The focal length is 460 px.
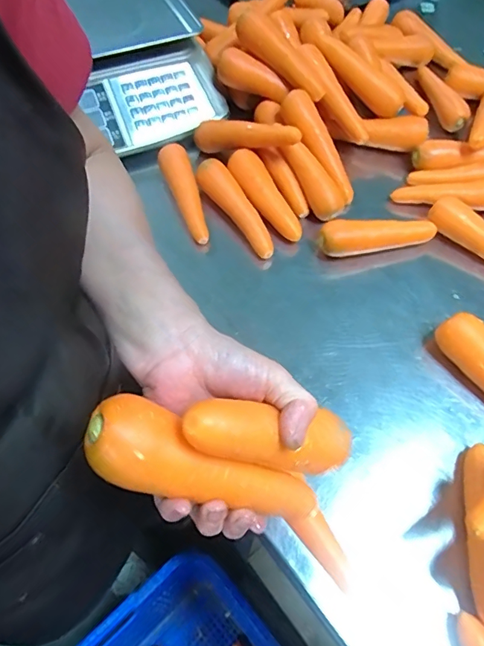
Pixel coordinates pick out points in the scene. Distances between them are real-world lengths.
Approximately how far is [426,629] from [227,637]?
76.5cm

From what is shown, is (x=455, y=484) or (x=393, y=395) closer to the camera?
(x=455, y=484)

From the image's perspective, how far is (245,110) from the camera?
77.1 cm

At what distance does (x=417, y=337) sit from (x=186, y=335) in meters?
0.368

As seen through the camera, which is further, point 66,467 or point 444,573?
point 444,573

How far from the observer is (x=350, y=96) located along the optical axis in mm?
732

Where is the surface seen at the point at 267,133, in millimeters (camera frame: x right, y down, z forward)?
(36, -265, 642)

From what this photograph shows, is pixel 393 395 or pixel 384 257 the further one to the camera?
pixel 384 257

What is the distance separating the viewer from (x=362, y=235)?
58.9cm

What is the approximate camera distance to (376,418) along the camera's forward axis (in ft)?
1.671

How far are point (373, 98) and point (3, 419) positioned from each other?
67.2 centimetres

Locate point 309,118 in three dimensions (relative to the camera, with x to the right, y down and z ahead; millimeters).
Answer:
(101, -302, 680)

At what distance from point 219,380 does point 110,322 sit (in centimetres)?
8.6

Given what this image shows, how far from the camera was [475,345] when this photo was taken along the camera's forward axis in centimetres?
51.7

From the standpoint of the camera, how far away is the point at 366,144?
71.9 cm

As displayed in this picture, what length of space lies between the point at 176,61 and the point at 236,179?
0.233 meters

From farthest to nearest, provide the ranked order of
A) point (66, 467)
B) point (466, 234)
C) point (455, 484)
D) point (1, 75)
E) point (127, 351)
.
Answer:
point (466, 234), point (455, 484), point (66, 467), point (127, 351), point (1, 75)

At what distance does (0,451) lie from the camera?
315 millimetres

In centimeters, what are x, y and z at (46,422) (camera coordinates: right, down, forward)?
(-14.7, 7.4, 34.5)

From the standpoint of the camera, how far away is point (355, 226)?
593 mm

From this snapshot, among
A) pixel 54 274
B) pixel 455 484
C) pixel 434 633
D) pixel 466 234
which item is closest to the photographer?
pixel 54 274

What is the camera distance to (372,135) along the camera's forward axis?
70.5cm

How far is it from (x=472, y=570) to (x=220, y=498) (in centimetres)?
28.3
